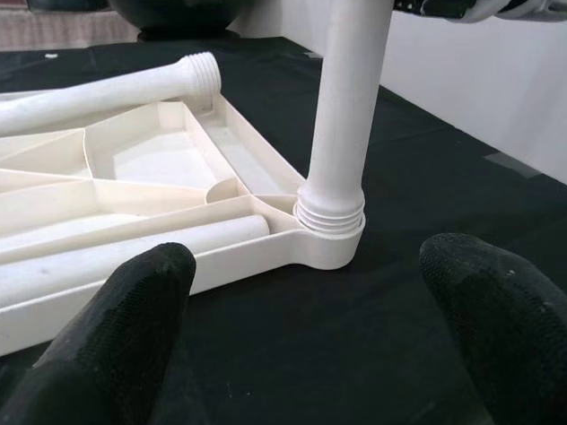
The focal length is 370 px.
So how far away from us is the point at 460,212 in this picture?
A. 18 cm
B. 36 cm
B
How far is the point at 227,376 from me, looking through this camera?
A. 38 cm
B. 68 cm
C. 21 cm
C
The point at 460,212 from the point at 538,374, distance?
A. 33 cm
B. 62 cm
C. 17 cm
A
is the point at 143,94 further away than 52 cm from cam
A. Yes
B. No
B
Tell me: the point at 126,35 or the point at 538,374, which is nearer the camera?
A. the point at 126,35
B. the point at 538,374
B
How much more remote from the camera is the point at 468,117 than the point at 348,198?
A. 82 cm
B. 47 cm
C. 27 cm
C
